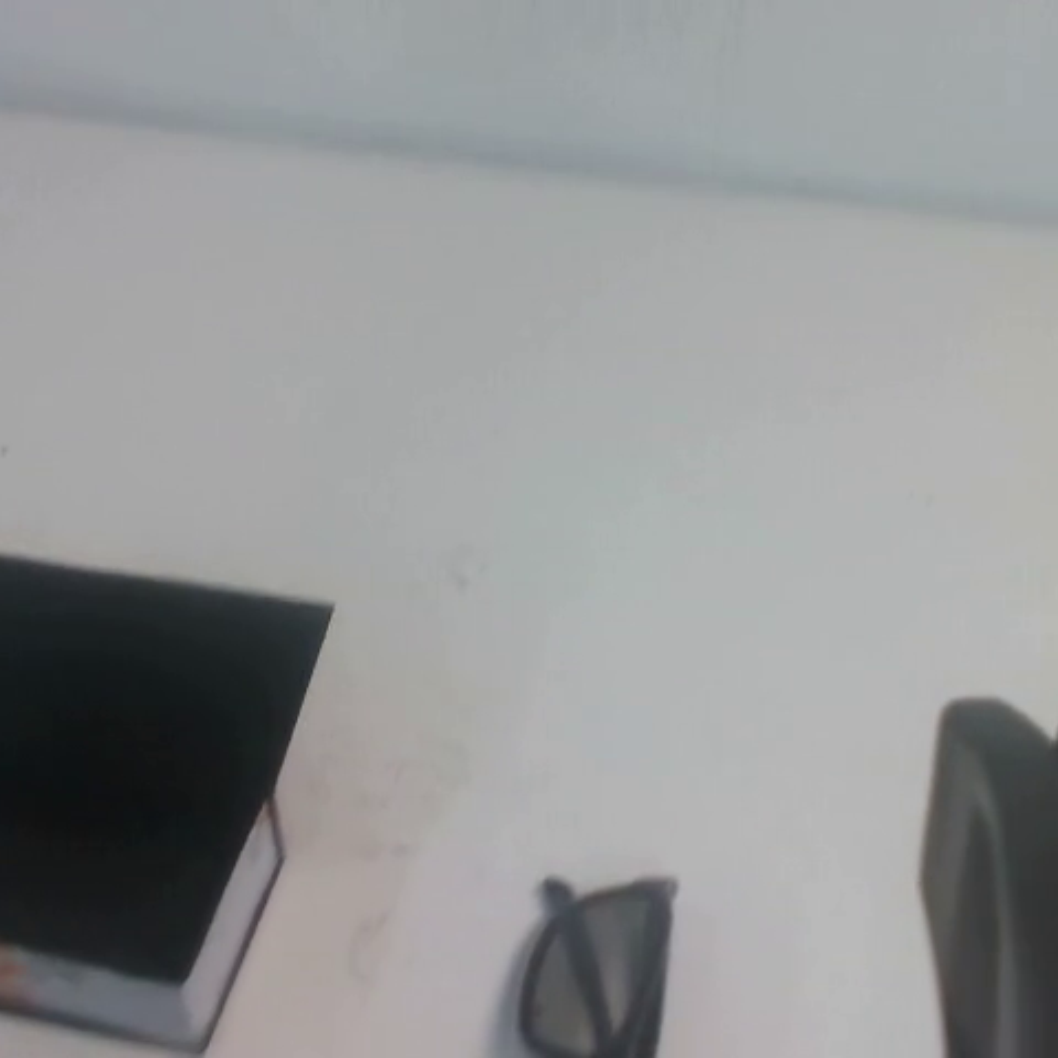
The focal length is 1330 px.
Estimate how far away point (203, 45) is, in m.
0.77
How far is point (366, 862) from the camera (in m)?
0.45
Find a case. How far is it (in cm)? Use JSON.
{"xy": [62, 748], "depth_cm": 42.9}
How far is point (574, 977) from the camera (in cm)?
41.2
